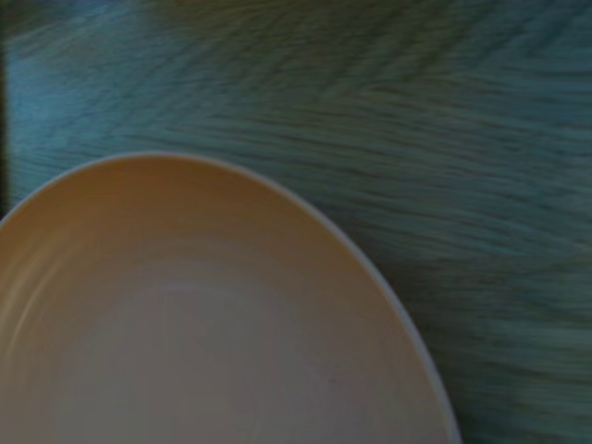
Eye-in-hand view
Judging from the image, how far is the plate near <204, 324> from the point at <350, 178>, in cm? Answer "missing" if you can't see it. Roughly 6.8 cm.
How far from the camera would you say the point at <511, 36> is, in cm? Roughly 14.6 cm.
